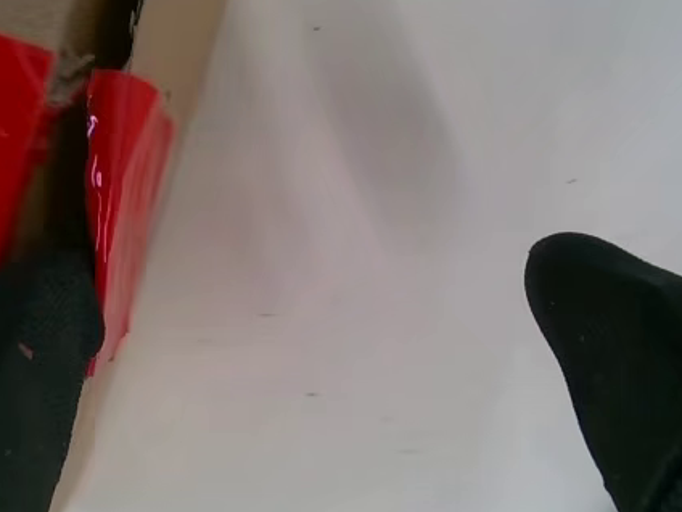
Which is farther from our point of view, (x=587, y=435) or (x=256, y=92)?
(x=256, y=92)

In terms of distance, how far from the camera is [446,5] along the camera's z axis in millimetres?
140

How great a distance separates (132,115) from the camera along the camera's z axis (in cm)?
8.5

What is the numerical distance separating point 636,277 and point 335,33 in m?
0.088

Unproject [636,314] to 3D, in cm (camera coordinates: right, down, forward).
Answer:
(3.4, 0.7, 7.6)

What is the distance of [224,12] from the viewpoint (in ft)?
0.441

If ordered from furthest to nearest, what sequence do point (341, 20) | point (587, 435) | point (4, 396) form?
1. point (341, 20)
2. point (587, 435)
3. point (4, 396)

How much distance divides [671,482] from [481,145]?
0.284 ft

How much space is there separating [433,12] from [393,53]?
12mm

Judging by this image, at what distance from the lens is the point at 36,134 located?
0.269ft

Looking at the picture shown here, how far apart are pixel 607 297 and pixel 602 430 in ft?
0.057

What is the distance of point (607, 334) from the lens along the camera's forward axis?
0.269ft

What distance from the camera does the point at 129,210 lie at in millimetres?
92

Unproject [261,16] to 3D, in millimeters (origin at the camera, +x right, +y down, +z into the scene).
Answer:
(-18, -53, 138)

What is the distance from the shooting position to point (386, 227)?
147 mm

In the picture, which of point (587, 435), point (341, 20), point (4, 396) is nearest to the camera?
point (4, 396)

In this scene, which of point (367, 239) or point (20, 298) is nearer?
point (20, 298)

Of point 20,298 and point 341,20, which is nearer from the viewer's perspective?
point 20,298

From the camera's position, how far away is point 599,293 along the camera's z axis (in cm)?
8.4

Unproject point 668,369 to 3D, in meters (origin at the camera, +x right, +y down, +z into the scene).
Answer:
(0.035, 0.012, 0.071)

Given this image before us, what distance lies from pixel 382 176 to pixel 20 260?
0.280ft

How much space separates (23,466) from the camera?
6.8cm

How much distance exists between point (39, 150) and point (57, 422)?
3.6 cm
